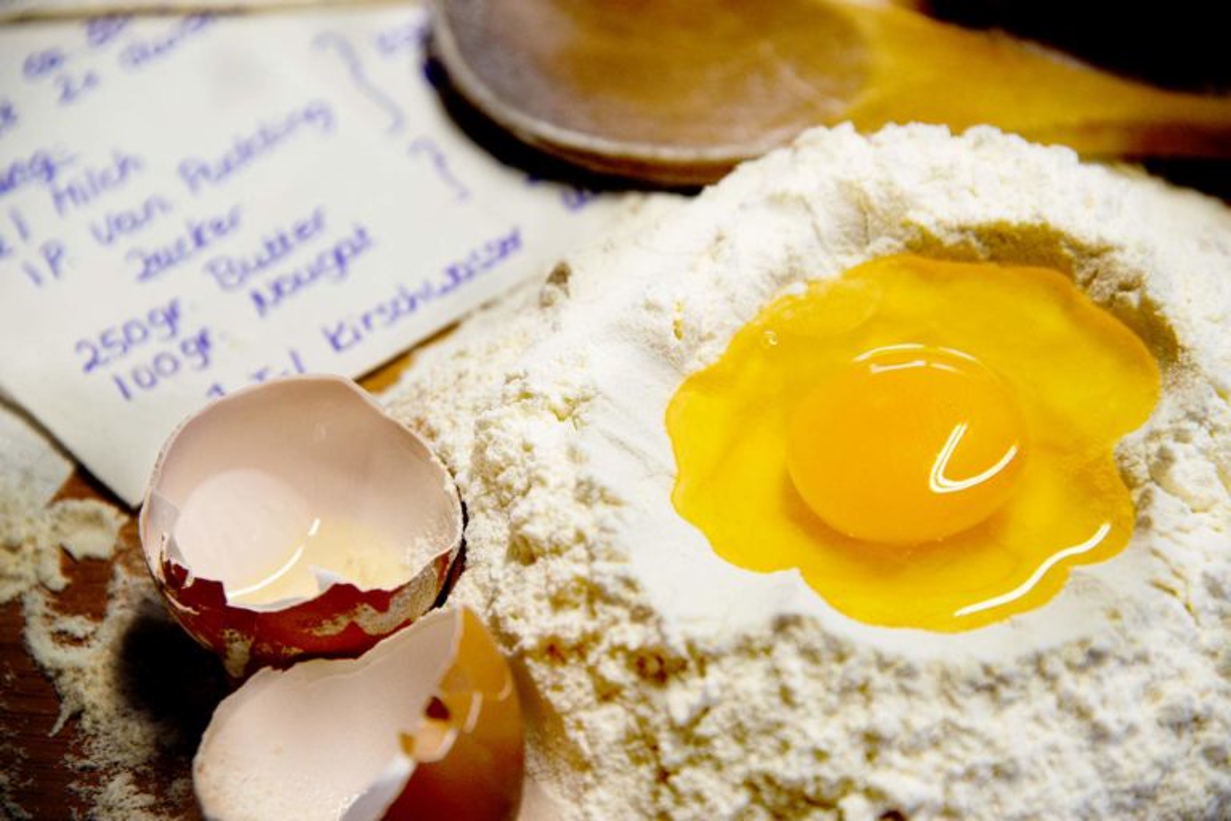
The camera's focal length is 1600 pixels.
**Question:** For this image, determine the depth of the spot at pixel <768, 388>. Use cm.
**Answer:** 23.3 cm

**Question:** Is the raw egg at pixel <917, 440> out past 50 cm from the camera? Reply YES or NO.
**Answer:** NO

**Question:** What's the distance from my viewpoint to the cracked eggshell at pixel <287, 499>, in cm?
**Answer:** 23.5 cm

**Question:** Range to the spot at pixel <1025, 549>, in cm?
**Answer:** 22.1 cm

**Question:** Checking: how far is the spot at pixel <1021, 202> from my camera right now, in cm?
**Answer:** 23.5 cm

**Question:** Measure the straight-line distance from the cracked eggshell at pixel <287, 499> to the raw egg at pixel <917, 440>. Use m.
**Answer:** 0.092 m

